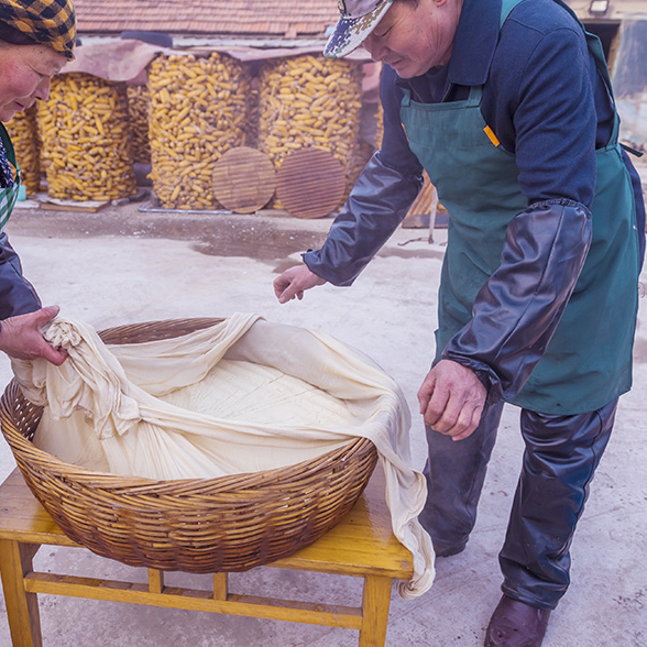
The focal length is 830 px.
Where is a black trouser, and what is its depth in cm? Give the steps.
Pixel: (533, 499)
Endpoints: (502, 591), (616, 399)
Size in the image = √((616 − 502)² + (591 − 399)²) = 223 px
Real size ≈ 43.7 cm
Depth = focal length × real size / size in the image = 830 × 43.7 / 223 = 162.7 cm
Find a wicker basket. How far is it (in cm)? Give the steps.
Pixel: (187, 504)
Endpoints: (22, 471), (342, 514)
Size in the image = √((342 − 22)² + (514 − 471)²) = 323 px
Real size ≈ 47.8 cm
Depth = focal length × real size / size in the image = 830 × 47.8 / 323 = 122.8 cm
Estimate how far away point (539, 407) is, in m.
1.51
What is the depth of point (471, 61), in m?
1.33
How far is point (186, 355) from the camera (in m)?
1.62
